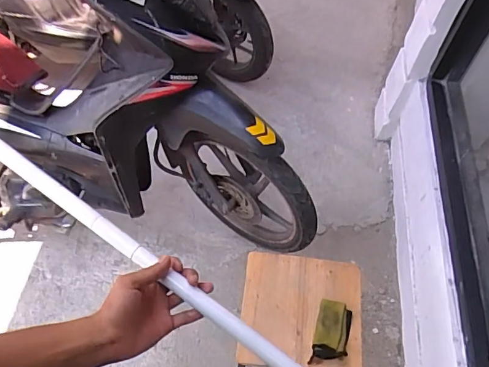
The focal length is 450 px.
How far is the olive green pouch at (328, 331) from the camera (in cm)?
104.2
